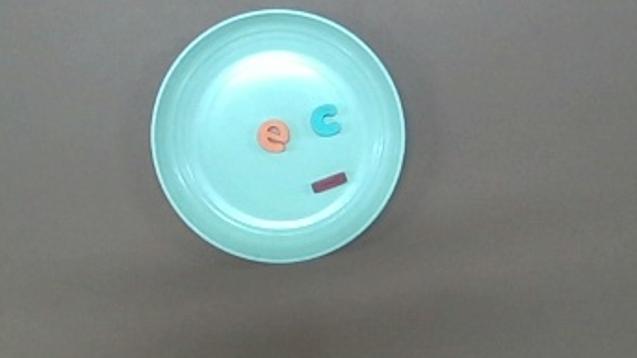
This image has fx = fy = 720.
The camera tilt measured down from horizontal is 82 deg.
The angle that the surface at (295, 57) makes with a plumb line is 84 deg.
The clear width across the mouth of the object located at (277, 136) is 18.5 centimeters.
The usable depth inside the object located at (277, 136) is 1.8 centimeters.
